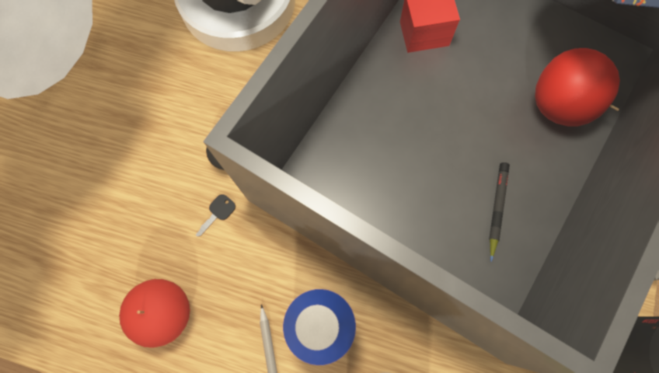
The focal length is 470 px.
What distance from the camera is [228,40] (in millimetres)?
513

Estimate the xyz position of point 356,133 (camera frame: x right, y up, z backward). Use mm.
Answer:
(29, 58, -506)

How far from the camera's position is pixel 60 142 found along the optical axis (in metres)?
0.51

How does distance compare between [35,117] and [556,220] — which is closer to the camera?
[556,220]

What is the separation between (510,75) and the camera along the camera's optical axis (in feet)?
1.71

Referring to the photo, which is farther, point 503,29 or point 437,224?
point 503,29

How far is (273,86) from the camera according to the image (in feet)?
1.16

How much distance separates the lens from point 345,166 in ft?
1.63

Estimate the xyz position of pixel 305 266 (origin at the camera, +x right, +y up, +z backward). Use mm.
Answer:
(-25, -81, -471)

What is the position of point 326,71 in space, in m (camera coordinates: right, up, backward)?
(-0.003, 0.111, -0.450)

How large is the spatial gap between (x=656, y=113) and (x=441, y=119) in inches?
7.60

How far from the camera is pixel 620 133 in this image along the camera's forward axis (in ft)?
1.54

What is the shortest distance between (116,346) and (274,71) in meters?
0.31

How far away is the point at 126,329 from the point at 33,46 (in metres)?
0.24

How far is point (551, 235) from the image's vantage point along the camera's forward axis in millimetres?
472

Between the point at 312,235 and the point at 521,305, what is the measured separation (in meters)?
0.22

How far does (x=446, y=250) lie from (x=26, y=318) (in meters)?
0.42

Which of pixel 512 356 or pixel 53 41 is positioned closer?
pixel 53 41

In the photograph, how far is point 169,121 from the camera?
20.34 inches

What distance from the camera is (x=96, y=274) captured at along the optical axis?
0.47m

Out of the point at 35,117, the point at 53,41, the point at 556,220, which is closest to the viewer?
the point at 53,41

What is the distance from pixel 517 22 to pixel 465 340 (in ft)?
1.18

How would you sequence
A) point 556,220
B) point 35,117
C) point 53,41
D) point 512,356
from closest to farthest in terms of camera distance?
point 53,41
point 512,356
point 556,220
point 35,117
